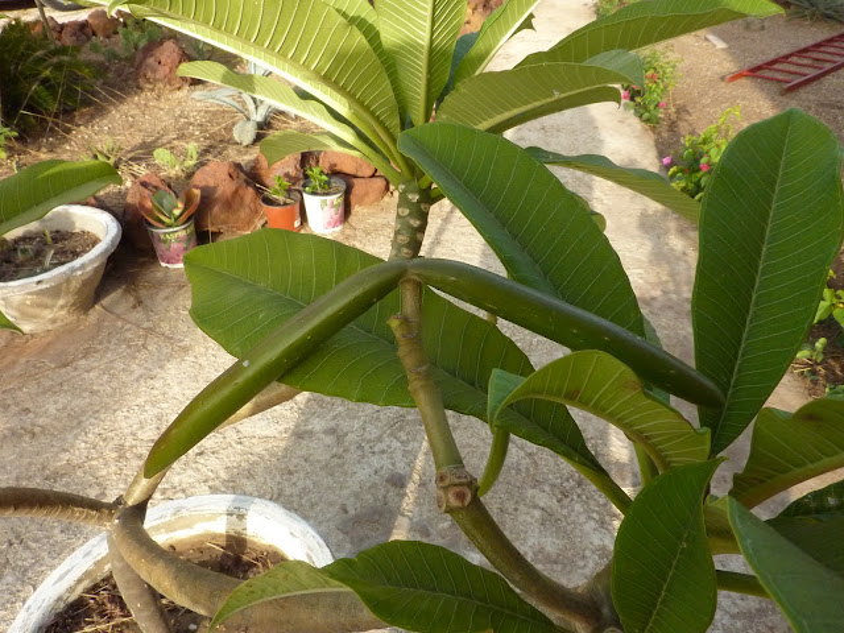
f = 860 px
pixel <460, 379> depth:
0.75 m
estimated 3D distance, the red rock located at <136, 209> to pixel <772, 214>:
1.45 m
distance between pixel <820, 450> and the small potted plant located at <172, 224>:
1.43 m
